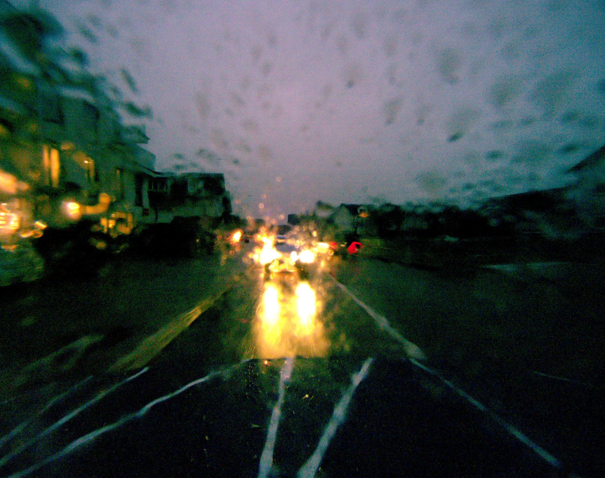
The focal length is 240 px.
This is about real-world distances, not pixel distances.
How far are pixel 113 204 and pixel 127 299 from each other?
523 inches

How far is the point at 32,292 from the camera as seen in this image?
5695 millimetres

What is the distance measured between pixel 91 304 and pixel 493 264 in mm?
12703

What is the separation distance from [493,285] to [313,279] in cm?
540

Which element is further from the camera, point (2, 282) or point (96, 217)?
point (96, 217)

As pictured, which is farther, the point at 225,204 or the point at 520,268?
the point at 225,204

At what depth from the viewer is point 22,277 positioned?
5.02 m

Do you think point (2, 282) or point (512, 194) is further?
point (512, 194)

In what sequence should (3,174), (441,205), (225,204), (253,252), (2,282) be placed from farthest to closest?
(225,204)
(441,205)
(253,252)
(3,174)
(2,282)

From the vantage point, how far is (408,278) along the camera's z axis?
873 centimetres

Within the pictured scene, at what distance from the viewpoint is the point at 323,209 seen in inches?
3159

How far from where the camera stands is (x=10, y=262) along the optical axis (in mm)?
4831

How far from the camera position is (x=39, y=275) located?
17.3 feet

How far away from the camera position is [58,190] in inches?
455

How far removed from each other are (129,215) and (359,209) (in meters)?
51.5

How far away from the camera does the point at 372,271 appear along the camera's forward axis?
34.9 ft

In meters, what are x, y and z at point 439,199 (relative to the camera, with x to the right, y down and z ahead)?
(14.77, -4.26, 26.79)

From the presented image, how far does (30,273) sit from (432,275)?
1192cm

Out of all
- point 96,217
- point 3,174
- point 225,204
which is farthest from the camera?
point 225,204

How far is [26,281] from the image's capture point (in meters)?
5.06

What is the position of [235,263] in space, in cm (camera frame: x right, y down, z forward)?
(-391, 142, 1368)

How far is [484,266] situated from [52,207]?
62.8 ft

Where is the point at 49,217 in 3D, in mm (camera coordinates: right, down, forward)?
(-12108, -1000, 10787)
